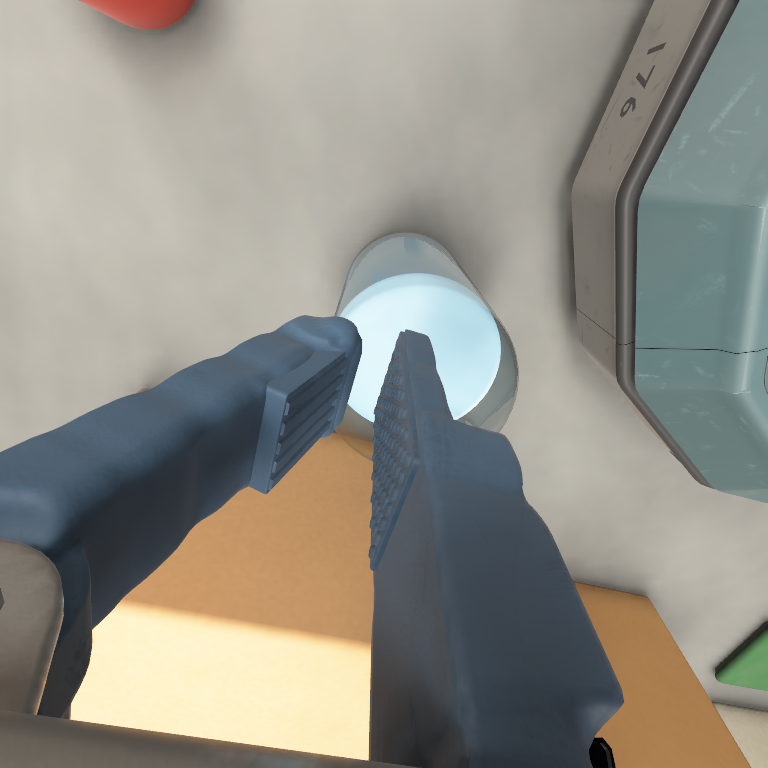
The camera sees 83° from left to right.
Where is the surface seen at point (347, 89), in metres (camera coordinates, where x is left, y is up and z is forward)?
(0.031, 0.250, 0.370)

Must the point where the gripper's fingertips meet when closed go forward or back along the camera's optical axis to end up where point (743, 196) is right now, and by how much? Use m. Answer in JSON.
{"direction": "forward", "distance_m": 0.093}

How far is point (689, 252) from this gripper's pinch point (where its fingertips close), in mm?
235

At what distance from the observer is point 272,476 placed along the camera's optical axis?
0.099 meters

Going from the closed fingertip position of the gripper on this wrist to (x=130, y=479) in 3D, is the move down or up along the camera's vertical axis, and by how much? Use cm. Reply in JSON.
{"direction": "down", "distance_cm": 1.8}

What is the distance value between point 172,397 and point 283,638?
0.935 ft

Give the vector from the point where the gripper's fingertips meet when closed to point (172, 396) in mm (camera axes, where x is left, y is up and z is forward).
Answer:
(37, -7, -69)

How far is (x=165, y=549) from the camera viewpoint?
76 mm

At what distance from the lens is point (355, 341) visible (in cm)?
11.7

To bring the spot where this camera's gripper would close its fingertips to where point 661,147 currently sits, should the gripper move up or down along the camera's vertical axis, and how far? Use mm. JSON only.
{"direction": "up", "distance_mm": 140}

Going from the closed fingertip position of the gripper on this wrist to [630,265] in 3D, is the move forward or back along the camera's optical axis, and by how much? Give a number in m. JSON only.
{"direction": "forward", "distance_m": 0.153}

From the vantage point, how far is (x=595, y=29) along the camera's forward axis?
352 mm

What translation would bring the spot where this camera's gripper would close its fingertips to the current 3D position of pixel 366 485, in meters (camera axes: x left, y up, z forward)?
(0.019, -0.111, 0.313)

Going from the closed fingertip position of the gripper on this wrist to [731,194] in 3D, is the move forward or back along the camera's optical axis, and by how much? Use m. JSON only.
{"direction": "forward", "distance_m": 0.096}

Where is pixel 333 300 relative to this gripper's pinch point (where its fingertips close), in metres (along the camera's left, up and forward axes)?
(0.053, 0.083, 0.310)

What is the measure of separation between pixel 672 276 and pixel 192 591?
386 millimetres

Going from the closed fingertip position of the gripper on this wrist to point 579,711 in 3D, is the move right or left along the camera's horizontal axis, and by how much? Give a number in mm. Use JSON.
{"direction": "right", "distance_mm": 21}

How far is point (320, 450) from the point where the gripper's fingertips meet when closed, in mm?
358

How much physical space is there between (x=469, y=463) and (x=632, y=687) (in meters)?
0.631

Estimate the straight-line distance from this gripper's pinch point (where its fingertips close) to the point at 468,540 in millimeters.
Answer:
89
